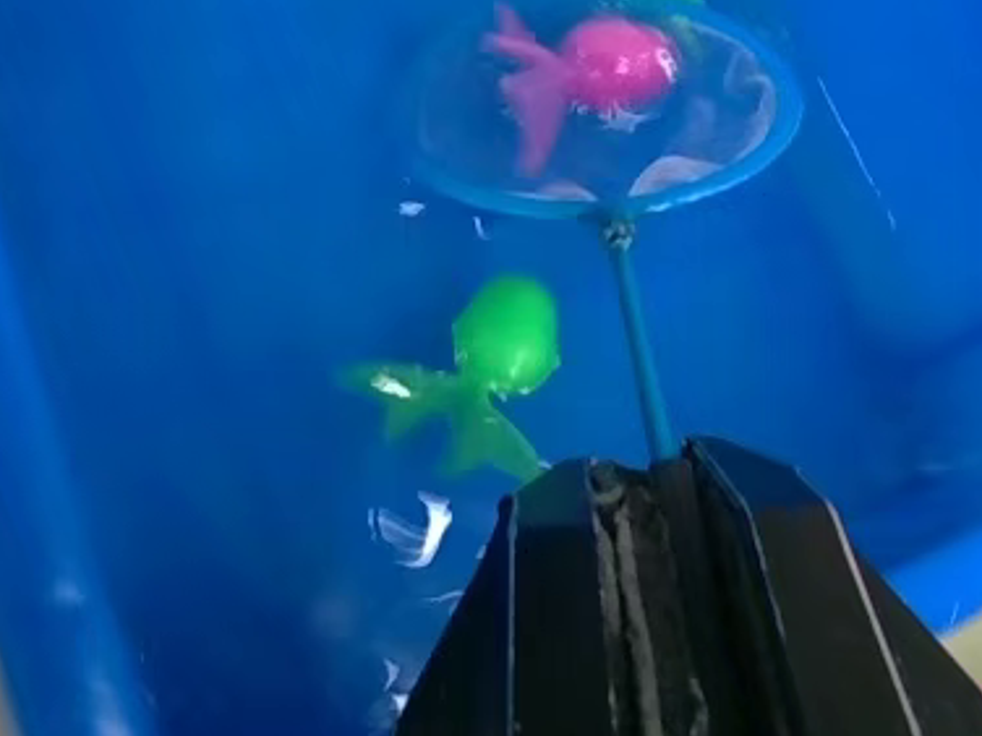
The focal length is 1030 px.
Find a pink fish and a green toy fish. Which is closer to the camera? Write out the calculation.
Pink fish: at (615, 63), depth ≈ 20.4 cm
Green toy fish: at (505, 335), depth ≈ 18.2 cm
Compare the depths: 18.2 < 20.4
Closer to the camera: green toy fish
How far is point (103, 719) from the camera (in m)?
0.096
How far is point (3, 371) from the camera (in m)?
0.103
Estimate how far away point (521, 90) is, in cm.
20.0
